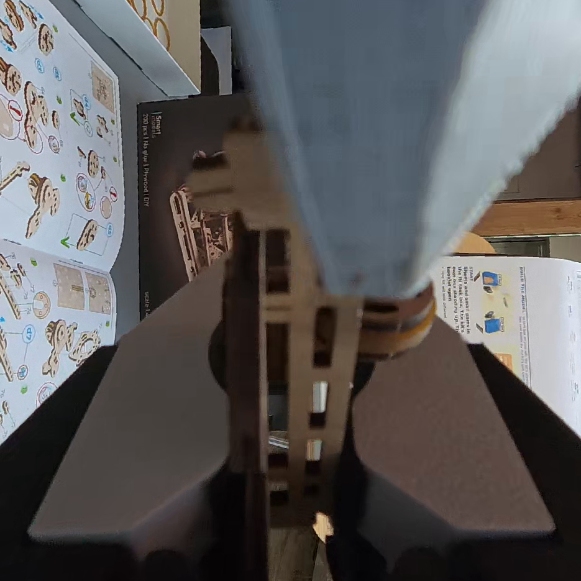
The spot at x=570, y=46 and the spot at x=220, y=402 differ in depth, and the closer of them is the spot at x=570, y=46.
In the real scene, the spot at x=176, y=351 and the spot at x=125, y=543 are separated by 0.037 m, point to point.
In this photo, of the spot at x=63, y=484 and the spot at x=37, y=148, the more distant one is the spot at x=37, y=148.
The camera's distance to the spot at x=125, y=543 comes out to 0.063 m.
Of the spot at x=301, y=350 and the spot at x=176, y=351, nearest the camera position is the spot at x=301, y=350.
